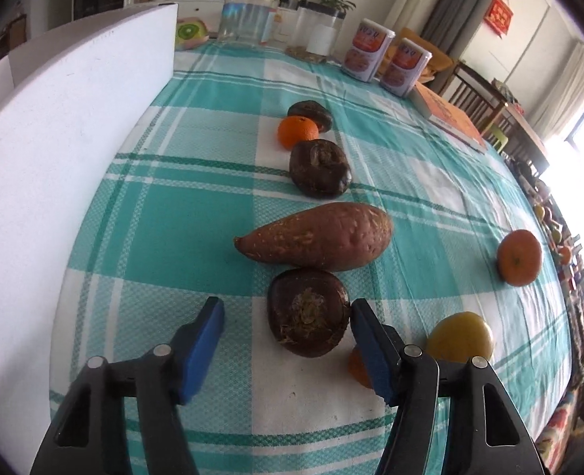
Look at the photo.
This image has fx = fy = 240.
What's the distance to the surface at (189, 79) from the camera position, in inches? The camera's distance to the surface at (189, 79) comes out to 9.1 inches.
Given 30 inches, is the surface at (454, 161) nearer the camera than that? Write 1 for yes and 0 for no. 1
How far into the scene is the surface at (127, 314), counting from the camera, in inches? The camera sees the surface at (127, 314) at a depth of 4.1 inches.
